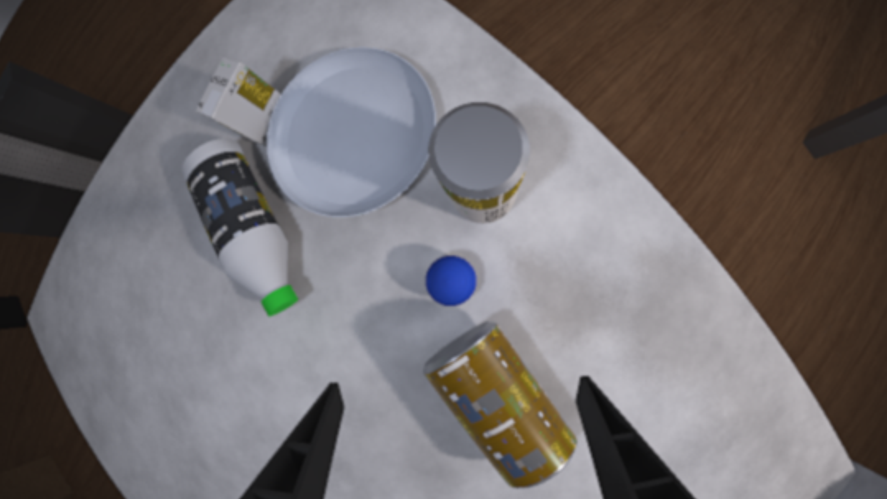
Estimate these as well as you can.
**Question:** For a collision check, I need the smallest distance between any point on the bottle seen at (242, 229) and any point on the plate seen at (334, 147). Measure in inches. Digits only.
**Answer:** 0.7

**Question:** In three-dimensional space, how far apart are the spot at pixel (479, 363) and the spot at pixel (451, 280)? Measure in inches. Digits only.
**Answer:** 2.5

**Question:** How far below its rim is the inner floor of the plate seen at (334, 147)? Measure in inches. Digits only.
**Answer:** 0.6

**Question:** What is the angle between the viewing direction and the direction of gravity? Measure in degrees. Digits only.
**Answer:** 7

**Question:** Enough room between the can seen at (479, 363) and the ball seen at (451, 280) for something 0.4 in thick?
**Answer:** yep

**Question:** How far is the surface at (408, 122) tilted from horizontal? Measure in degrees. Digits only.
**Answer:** 0

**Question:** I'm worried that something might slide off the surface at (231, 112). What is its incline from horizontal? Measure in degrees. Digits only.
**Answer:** 90

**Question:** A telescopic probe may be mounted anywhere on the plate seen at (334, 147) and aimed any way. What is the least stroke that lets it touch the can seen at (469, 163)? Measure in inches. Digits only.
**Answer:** 0.9

